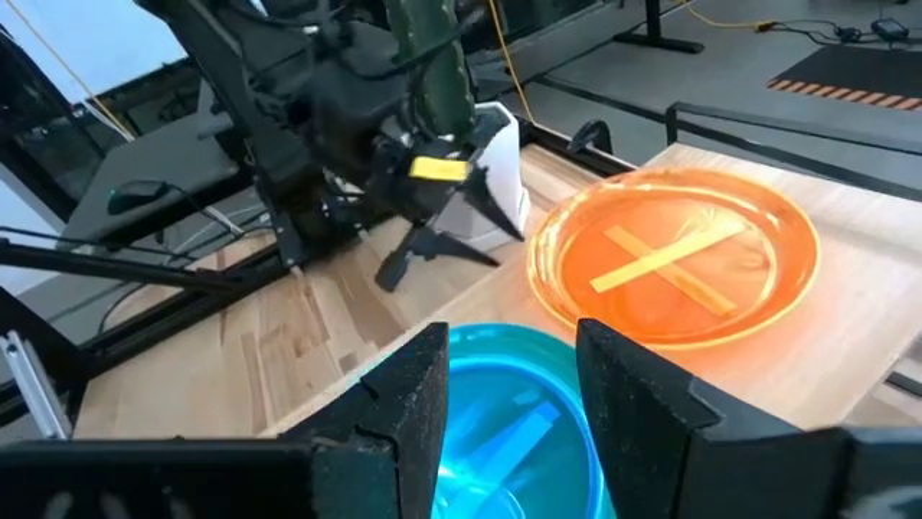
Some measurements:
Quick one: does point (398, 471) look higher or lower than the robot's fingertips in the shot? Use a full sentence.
In the shot, point (398, 471) appears lower than the robot's fingertips.

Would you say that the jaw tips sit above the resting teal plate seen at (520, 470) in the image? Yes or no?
Yes.

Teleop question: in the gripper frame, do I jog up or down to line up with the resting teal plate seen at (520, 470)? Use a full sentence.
In the gripper's frame, the vertical direction toward the resting teal plate seen at (520, 470) is down.

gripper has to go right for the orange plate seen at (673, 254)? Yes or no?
yes

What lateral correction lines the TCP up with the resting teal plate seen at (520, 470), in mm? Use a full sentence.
The off-center distance of the resting teal plate seen at (520, 470) from the gripper centerline is 10 millimetres right.

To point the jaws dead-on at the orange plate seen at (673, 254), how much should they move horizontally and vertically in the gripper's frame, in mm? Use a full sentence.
In the end effector's frame, pointing the fingers straight at the orange plate seen at (673, 254) calls for a shift of 109 millimetres right and 40 millimetres down.

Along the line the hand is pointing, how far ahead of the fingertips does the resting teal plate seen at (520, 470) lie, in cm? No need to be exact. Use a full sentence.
The approach depth from the fingertips to the resting teal plate seen at (520, 470) is about 6 centimetres.

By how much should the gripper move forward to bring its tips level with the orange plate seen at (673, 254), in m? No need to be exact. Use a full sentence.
The gripper's remaining advance to be level with the orange plate seen at (673, 254) is 0.17 metres.

